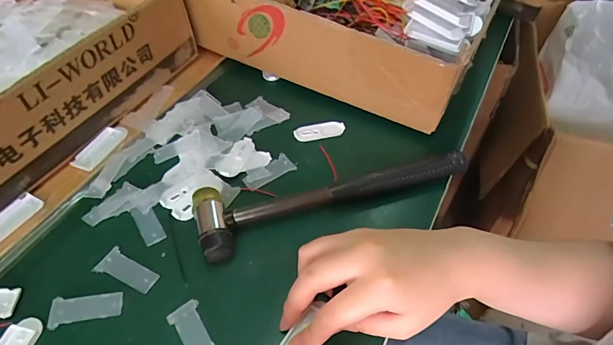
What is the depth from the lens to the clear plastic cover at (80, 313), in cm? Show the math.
Opposite edges: (48, 314), (123, 298)
Physical size parallel to the image plane: about 5.4 cm
Size in pixels = sqrt((123 - 48)^2 + (314 - 298)^2) = 77 px
Focal length: about 380 px
Distance from the camera = focal length * physical size / size in pixels = 380 * 5.4 / 77 = 26.6 cm
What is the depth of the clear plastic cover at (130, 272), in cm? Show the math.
Opposite edges: (103, 258), (149, 290)
Physical size parallel to the image plane: about 4.2 cm
Size in pixels = sqrt((149 - 103)^2 + (290 - 258)^2) = 56 px
Distance from the camera = focal length * physical size / size in pixels = 380 * 4.2 / 56 = 28.5 cm
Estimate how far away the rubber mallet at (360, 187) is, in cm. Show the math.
Opposite edges: (192, 209), (466, 169)
Physical size parallel to the image plane: about 23.5 cm
Size in pixels = sqrt((466 - 192)^2 + (209 - 169)^2) = 277 px
Distance from the camera = focal length * physical size / size in pixels = 380 * 23.5 / 277 = 32.2 cm
